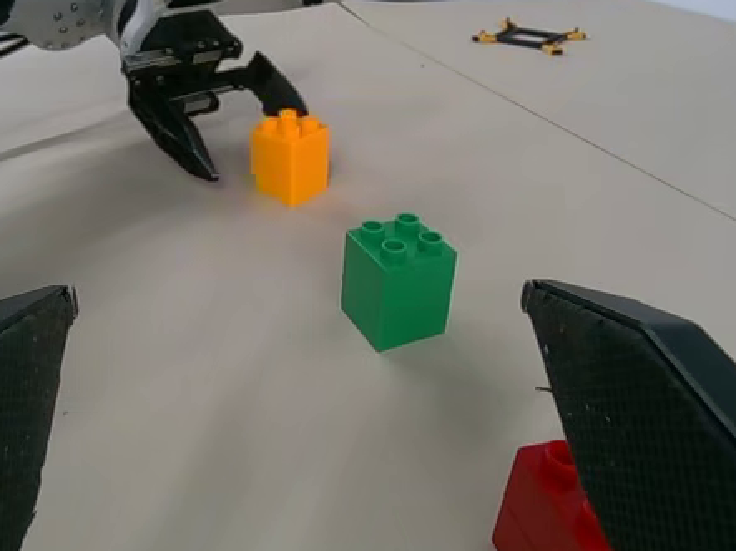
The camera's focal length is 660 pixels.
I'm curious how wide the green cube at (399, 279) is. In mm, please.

About 43 mm across.

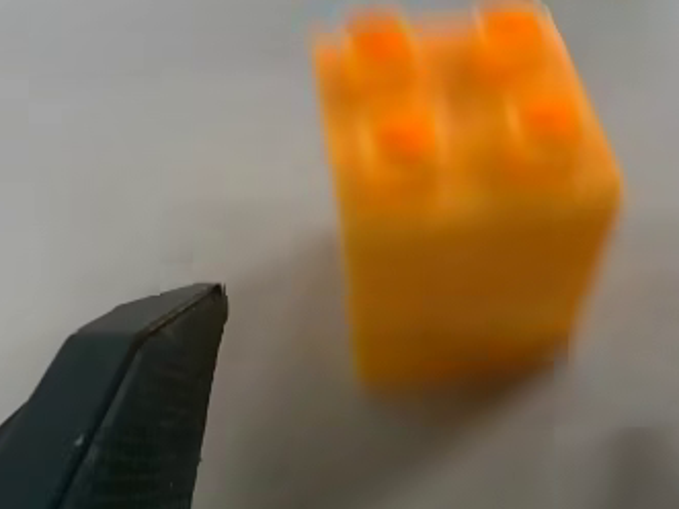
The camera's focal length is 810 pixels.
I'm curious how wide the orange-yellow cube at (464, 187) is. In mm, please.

About 32 mm across.

